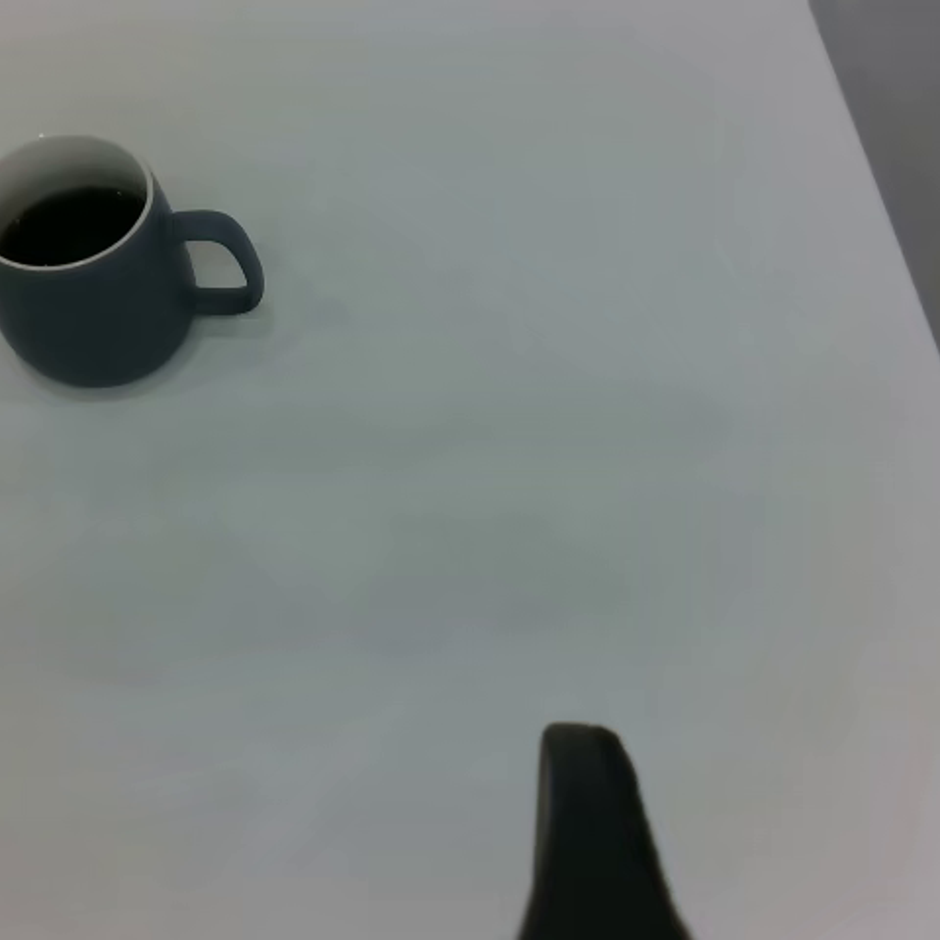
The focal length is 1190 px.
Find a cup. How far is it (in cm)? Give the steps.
Pixel: (96, 322)
Edges: (35, 141), (170, 357)
Size in pixels = sqrt((170 - 35)**2 + (357 - 141)**2) = 255 px
Real size ~ 11.8 cm
Depth = focal length * real size / size in pixels = 1190 * 11.8 / 255 = 55.1 cm
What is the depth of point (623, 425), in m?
0.566
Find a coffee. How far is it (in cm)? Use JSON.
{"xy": [69, 226], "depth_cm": 58.4}
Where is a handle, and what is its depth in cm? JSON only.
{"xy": [192, 226], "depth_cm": 56.9}
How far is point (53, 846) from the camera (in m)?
0.470
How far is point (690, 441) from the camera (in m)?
0.561
